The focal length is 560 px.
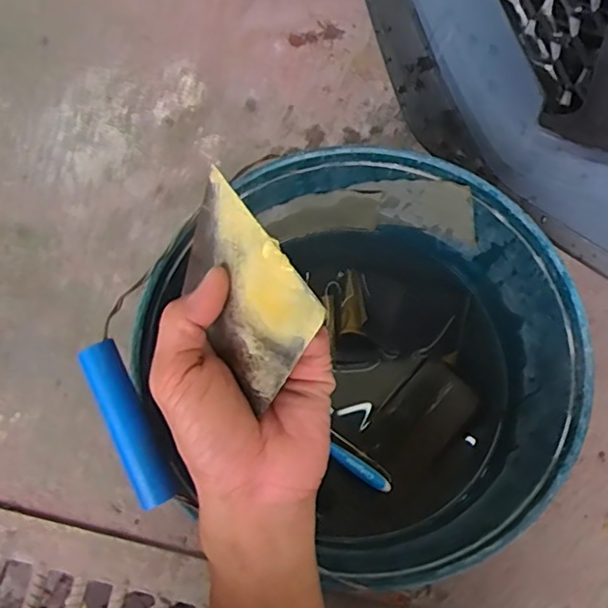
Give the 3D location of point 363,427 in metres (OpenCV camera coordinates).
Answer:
(0.050, 0.105, 0.476)

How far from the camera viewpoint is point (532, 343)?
0.451 metres

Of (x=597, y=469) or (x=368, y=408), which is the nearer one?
(x=368, y=408)

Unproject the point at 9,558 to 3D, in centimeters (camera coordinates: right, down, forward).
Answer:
(-35.5, 30.7, 67.5)

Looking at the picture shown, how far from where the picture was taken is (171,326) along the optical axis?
0.933 feet

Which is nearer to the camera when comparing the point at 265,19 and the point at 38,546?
the point at 38,546

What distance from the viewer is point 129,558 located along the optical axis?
0.655 m

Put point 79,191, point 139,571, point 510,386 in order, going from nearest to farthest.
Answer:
1. point 510,386
2. point 139,571
3. point 79,191

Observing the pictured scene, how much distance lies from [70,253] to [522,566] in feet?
2.282

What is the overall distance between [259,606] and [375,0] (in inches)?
24.04

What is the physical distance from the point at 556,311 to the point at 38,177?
2.409ft

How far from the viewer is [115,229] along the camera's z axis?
2.558 ft

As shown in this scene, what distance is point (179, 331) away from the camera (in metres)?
0.284

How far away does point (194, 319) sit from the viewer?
287 mm

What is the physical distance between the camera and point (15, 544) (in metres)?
0.674

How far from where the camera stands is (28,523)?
26.61 inches

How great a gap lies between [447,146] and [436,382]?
0.811 feet

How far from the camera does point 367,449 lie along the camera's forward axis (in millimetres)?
473

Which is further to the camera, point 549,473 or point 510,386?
point 510,386

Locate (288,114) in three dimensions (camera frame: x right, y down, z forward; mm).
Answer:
(-22, -272, 803)

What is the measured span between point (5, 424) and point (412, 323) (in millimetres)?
532

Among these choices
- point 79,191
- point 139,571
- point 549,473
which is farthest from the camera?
point 79,191

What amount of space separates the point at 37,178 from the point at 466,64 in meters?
0.619
